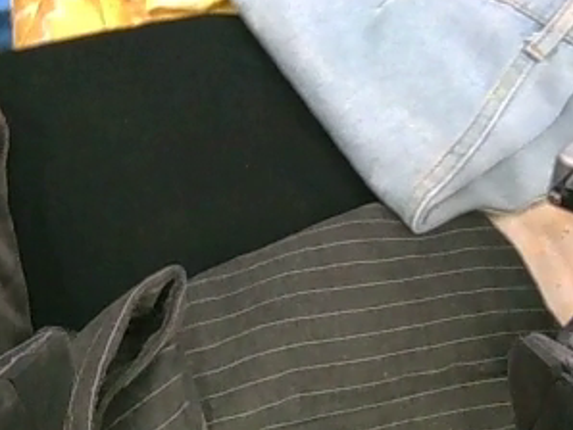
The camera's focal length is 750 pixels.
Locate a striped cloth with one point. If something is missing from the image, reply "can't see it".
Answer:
(x=373, y=371)
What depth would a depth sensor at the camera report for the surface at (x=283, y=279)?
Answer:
About 353mm from the camera.
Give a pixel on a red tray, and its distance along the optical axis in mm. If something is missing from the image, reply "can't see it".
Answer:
can't see it
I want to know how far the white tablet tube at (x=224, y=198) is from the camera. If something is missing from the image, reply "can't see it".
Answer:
can't see it
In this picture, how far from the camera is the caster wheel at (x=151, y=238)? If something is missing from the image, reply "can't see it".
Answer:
can't see it
